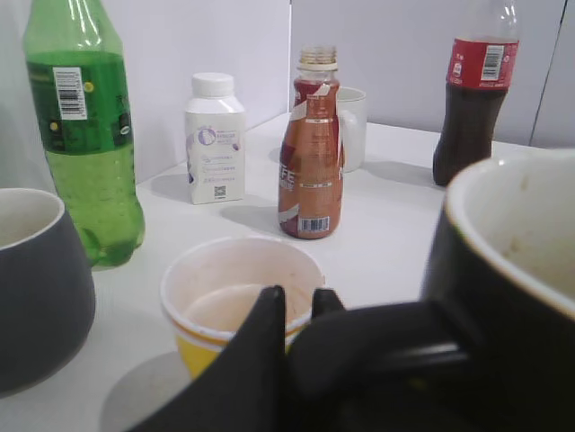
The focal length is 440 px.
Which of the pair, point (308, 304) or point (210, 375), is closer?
point (210, 375)

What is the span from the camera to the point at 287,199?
384 mm

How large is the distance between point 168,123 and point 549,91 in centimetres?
54.6

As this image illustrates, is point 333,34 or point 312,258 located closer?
point 312,258

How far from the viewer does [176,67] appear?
510mm

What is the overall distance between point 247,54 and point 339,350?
2.060 feet

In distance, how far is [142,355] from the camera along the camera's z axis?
0.864ft

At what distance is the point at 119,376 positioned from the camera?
0.249 metres

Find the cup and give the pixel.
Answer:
[508, 269]

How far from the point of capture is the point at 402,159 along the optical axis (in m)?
0.592

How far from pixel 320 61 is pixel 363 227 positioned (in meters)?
0.159

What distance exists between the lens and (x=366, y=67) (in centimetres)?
73.8

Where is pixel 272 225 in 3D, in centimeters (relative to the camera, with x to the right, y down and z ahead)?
(-1.4, 2.4, 41.5)

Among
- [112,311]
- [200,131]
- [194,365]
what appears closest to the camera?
[194,365]

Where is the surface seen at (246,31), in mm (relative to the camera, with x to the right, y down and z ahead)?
(-59, -240, 632)

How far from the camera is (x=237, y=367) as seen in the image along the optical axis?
79 millimetres

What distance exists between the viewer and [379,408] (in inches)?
2.62

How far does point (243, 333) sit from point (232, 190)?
0.367 meters
